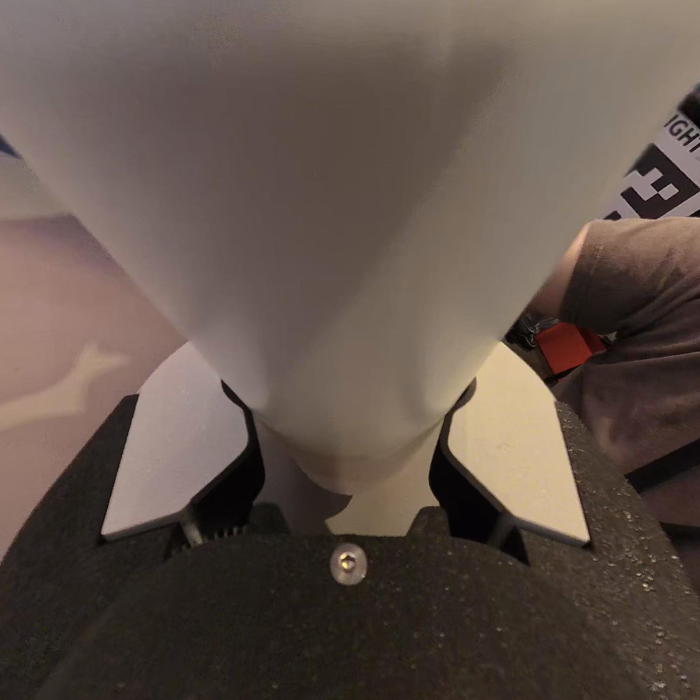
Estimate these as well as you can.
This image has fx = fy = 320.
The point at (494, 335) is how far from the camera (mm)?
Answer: 64 millimetres
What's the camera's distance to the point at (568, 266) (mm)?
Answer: 325 millimetres
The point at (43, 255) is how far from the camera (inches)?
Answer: 6.8 inches
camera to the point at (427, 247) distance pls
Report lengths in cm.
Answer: 4.2 centimetres
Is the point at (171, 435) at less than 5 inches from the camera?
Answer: yes
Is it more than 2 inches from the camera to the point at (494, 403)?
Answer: yes
